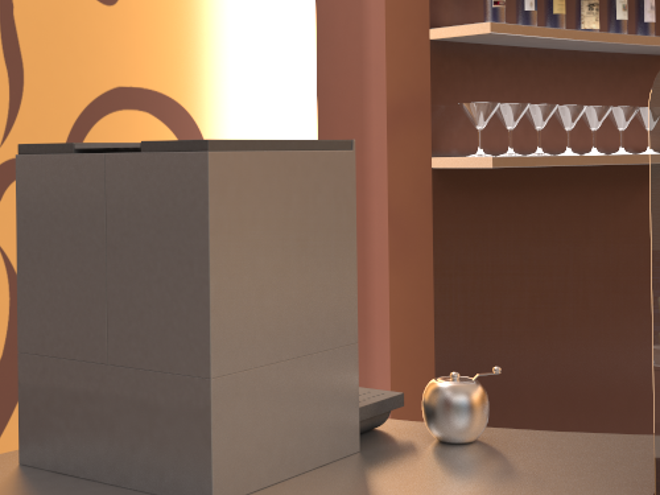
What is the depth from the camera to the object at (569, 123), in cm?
410.6
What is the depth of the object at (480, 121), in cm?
381.6
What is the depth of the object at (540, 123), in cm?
401.4
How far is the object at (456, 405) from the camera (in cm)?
132.2
